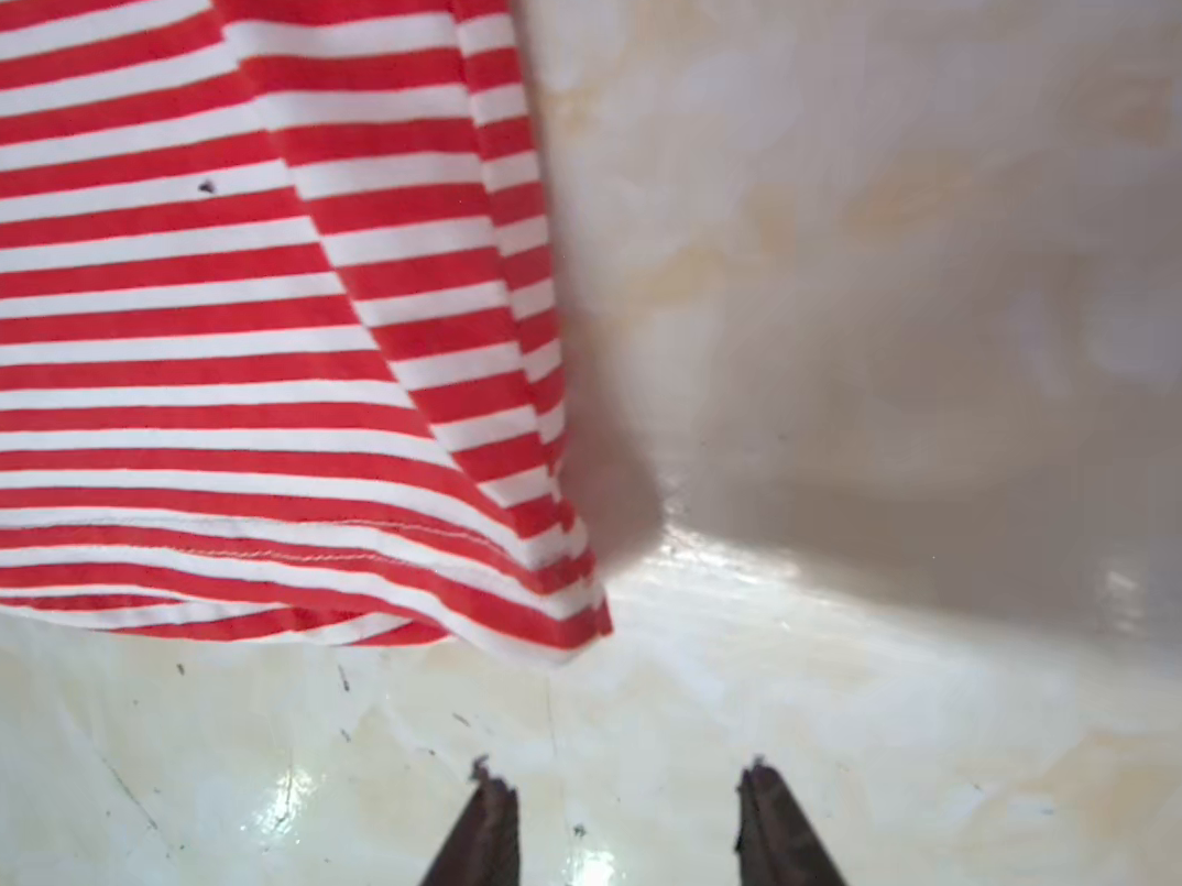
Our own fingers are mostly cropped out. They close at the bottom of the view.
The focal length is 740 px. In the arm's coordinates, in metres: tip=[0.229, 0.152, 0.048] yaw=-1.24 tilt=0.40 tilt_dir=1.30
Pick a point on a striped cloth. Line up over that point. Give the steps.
Striped cloth: at (78, 263)
Where the gripper would land: (715, 648)
Offset right in the picture: about -0.129 m
Offset up in the picture: about 0.062 m
Picture right, in the arm's axes = (cos(yaw), sin(yaw)) = (cos(-1.24), sin(-1.24)) = (0.325, -0.946)
Picture up, in the arm's axes = (-sin(yaw), cos(yaw)) = (0.946, 0.325)
Move = offset right * picture right + offset up * picture up = -0.129 * (0.325, -0.946) + 0.062 * (0.946, 0.325) = (0.017, 0.142) m
Target = tip + move = (0.229, 0.152) + (0.017, 0.142) = (0.246, 0.294) m
Length of the move = sqrt(0.017^2 + 0.142^2) = 0.143 m
Lined up before moving (within 0.02 m)? 0.143 >= 0.02, so no
